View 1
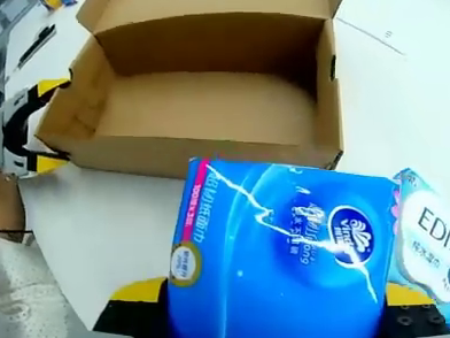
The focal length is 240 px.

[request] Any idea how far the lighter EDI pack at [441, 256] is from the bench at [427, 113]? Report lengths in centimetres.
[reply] The bench at [427, 113] lies at a distance from the lighter EDI pack at [441, 256] of about 21.2 cm.
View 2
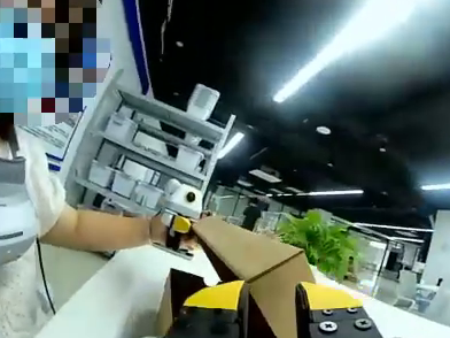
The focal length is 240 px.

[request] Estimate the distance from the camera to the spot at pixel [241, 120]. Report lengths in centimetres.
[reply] The camera is separated from the spot at pixel [241, 120] by 421.6 cm.
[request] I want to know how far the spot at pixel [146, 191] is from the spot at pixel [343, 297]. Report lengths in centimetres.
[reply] The distance of the spot at pixel [146, 191] from the spot at pixel [343, 297] is about 270.0 cm.
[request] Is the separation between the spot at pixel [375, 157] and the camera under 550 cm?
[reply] yes
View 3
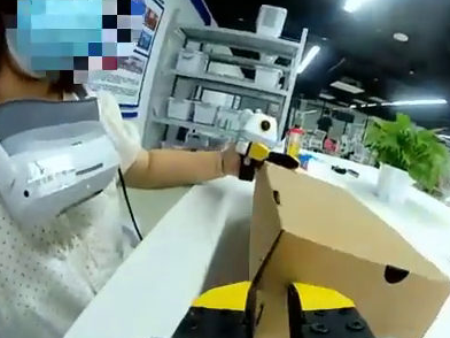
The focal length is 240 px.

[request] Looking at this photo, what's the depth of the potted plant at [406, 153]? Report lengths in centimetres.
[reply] In this image, the depth of the potted plant at [406, 153] is roughly 63.8 cm.
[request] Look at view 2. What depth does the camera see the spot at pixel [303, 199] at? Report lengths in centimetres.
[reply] The depth of the spot at pixel [303, 199] is 551.5 cm.
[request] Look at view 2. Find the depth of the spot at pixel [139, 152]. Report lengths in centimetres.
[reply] The spot at pixel [139, 152] is at a depth of 258.5 cm.
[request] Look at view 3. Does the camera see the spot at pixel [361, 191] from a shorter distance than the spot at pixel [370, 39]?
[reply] yes
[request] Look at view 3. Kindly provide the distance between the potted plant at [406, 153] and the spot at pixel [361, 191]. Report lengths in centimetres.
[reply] The 3D distance between the potted plant at [406, 153] and the spot at pixel [361, 191] comes to 23.5 cm.
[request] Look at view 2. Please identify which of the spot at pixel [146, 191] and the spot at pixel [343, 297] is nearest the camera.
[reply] Looking at the spot at pixel [146, 191] and the spot at pixel [343, 297], what sits nearer the lens is the spot at pixel [343, 297].
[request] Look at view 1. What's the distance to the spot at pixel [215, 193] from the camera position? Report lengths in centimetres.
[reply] From where the picture was taken, the spot at pixel [215, 193] is about 8.7 cm away.
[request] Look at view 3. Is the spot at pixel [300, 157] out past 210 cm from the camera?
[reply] no
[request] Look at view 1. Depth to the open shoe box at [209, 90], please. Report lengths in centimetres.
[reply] The camera sees the open shoe box at [209, 90] at a depth of 28.7 cm.
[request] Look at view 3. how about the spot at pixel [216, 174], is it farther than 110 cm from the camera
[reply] no
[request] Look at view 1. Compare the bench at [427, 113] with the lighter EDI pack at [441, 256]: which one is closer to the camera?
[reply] Between the bench at [427, 113] and the lighter EDI pack at [441, 256], the lens is nearest to the lighter EDI pack.
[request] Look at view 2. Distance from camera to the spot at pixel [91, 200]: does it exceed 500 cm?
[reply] no
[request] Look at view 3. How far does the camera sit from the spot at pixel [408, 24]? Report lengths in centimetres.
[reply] The distance from the camera to the spot at pixel [408, 24] comes out to 193.5 cm.
